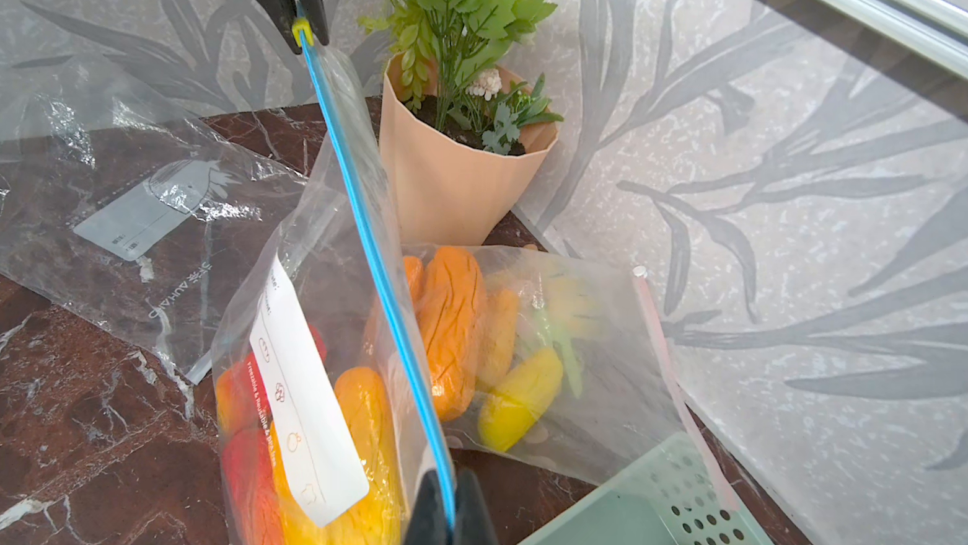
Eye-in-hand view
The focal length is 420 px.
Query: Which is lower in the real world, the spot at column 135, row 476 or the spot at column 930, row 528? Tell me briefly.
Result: It's the spot at column 135, row 476.
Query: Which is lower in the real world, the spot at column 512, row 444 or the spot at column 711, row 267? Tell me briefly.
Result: It's the spot at column 512, row 444.
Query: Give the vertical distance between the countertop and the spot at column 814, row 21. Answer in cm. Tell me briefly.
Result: It's 35.1 cm up.
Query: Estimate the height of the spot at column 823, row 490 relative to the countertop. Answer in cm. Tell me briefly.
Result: It's 2.7 cm up.
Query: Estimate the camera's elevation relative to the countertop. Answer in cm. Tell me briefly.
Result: The camera is at 39.8 cm.
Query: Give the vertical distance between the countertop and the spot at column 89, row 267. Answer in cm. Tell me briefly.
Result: Its height is 0.0 cm.
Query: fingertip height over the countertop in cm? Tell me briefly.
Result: I'd estimate 29.8 cm.
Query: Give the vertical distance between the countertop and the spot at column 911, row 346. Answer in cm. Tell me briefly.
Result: Its height is 19.6 cm.
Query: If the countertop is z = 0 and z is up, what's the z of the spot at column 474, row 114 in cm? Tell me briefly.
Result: Its height is 15.4 cm.
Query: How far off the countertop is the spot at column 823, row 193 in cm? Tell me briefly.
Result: It's 25.1 cm up.
